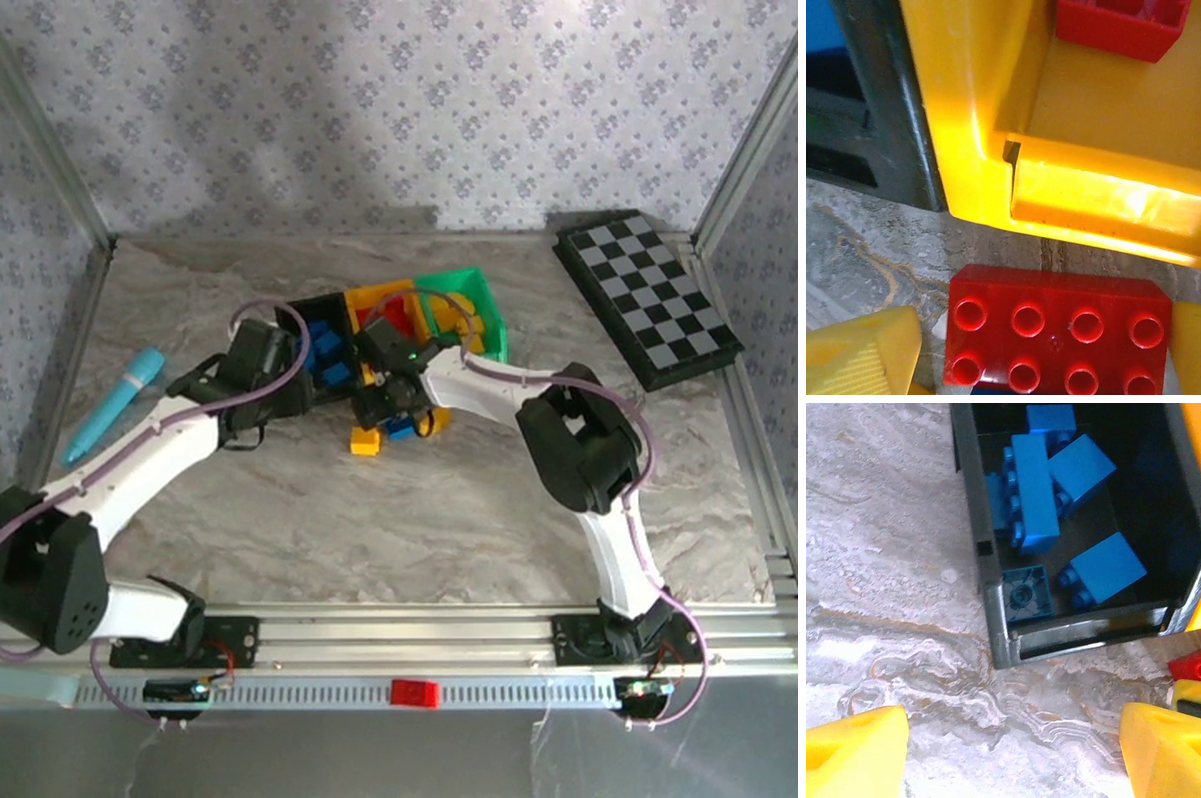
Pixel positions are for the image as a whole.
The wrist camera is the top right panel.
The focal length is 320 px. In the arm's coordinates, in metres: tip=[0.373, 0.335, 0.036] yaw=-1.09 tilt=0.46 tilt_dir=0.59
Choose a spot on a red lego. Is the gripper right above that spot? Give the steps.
Red lego: at (1056, 328)
Going straight down, the gripper lands at: (1043, 319)
Offset right in the image ≈ 0.004 m
Offset up in the image ≈ -0.001 m
Image right, in the arm's axes = (cos(yaw), sin(yaw)) = (cos(-1.09), sin(-1.09)) = (0.462, -0.887)
Image up, in the arm's axes = (-sin(yaw), cos(yaw)) = (0.887, 0.462)
Move = offset right × image right + offset up × image up = 0.004 × (0.462, -0.887) + (-0.001) × (0.887, 0.462) = (0.001, -0.004) m
Goal = tip + move = (0.373, 0.335) + (0.001, -0.004) = (0.374, 0.331) m
Distance to move = √(0.001² + (-0.004)²) = 0.004 m
Lined up (within 0.02 m)? 0.004 < 0.02, so yes
